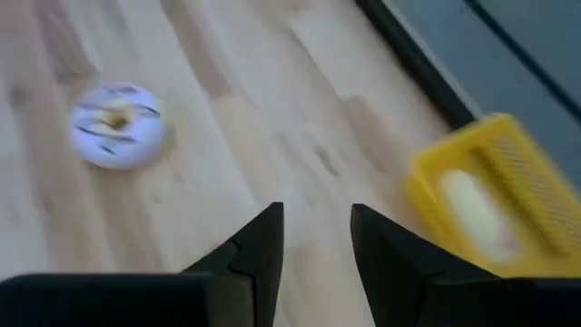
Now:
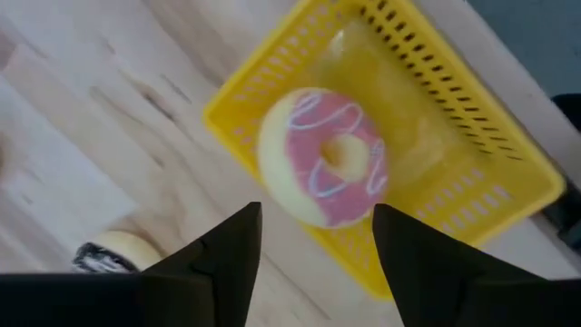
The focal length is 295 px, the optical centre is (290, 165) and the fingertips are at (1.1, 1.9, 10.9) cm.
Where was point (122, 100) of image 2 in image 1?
[299, 149]
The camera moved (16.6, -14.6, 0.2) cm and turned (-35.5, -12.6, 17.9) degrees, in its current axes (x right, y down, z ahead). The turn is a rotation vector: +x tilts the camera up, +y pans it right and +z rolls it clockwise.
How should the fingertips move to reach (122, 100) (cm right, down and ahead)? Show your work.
In image 1: (299, 149)
Lens distortion: small
With the camera's turn undone = (299, 149) rotated by (35.5, 12.6, -17.9) degrees = (336, -88)
Shift in x = 336 − 122 = 214 px
Pixels from centre = 336 − 290 = 46 px
Depth = (focal length × move right − pixels from centre × move ahead) / shift = (295 × 16.6 − 46 × 0.2) / 214 = (4897 − 9.2) / 214 = 4887.8 / 214 = 22.8 cm
Right of the camera ≈ -13.1 cm
Down from the camera ≈ -5.1 cm
Offset = (right, down, depth) − fingertips = (-13.1, -5.1, 22.8) − (1.1, 1.9, 10.9) = (-14.2, -7.0, 11.9) cm
Between the fingers? no
